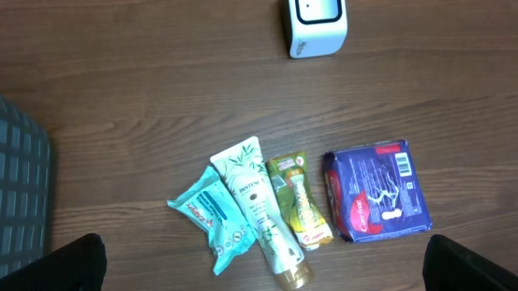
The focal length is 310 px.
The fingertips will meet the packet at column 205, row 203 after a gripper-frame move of 2.9 inches left, 7.3 inches down and 10.6 inches forward.
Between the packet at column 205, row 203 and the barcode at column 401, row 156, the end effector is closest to the packet.
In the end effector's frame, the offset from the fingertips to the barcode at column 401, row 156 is 8.0 inches right, 5.3 inches down and 12.2 inches forward.
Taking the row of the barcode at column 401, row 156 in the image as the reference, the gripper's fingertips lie below it.
